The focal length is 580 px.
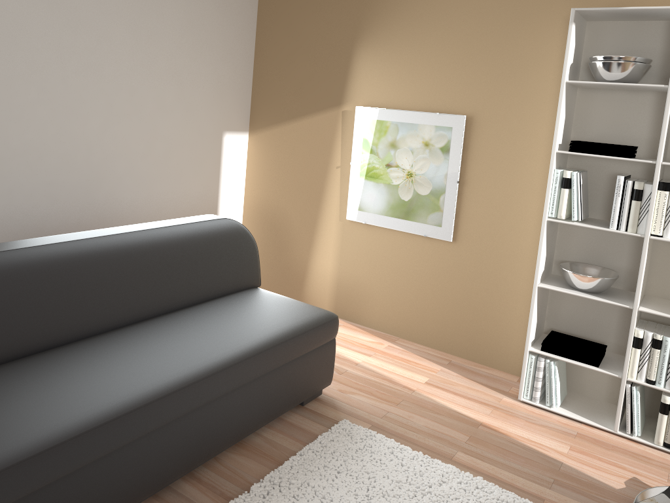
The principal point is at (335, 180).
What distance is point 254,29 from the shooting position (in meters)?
4.55

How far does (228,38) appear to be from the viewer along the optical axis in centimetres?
433

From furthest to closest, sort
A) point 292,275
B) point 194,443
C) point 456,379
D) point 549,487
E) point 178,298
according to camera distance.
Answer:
1. point 292,275
2. point 456,379
3. point 178,298
4. point 549,487
5. point 194,443

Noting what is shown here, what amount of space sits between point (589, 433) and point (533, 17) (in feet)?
7.56

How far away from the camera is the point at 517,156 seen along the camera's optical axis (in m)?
3.48

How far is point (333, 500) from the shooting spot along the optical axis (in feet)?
7.29

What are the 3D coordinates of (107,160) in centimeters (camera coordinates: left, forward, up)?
(143, 362, 12)

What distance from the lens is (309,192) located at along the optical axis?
4362mm

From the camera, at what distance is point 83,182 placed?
350cm

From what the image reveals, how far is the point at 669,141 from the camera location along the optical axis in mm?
3024

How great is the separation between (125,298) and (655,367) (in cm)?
258

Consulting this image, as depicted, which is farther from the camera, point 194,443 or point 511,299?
point 511,299

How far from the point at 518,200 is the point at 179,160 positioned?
2.32m

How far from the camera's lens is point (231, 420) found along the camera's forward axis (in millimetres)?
2438

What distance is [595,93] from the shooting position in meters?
3.22

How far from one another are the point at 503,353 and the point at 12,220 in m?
2.99

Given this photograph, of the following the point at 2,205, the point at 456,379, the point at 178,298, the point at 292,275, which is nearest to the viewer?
the point at 178,298

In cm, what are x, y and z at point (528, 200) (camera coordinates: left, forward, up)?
(-116, 346, -12)

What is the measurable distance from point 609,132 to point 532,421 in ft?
5.29

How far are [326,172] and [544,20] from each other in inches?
70.8

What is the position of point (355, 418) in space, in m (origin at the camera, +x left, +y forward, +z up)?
(-0.10, 2.90, -1.20)

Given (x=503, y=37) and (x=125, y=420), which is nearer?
(x=125, y=420)
